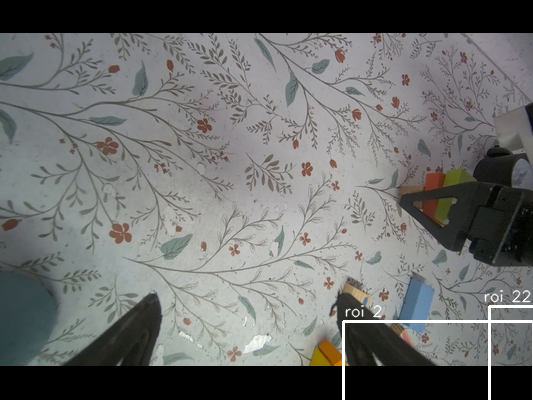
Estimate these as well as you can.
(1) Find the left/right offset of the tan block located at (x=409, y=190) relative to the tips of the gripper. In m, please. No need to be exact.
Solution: 0.22 m right
